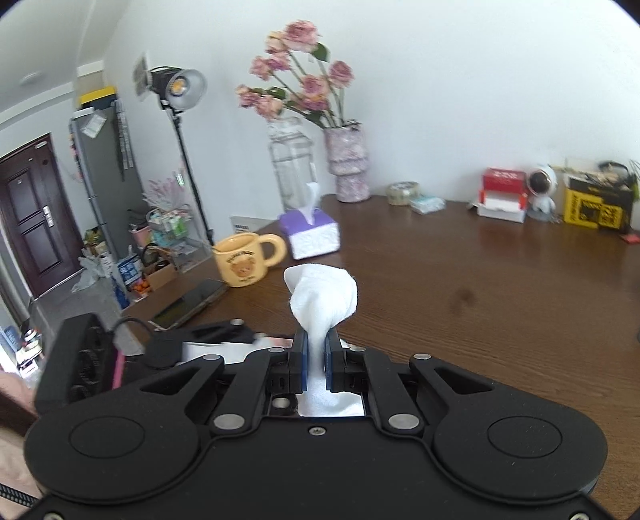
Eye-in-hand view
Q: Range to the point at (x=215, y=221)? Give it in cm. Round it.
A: Around 175 cm.
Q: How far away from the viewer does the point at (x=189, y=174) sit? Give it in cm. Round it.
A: Estimated at 126 cm.
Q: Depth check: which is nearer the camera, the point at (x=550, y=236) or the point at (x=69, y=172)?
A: The point at (x=550, y=236) is closest.
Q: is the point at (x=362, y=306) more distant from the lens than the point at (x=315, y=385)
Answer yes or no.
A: Yes.
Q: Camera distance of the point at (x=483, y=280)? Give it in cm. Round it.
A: I'd estimate 42 cm.
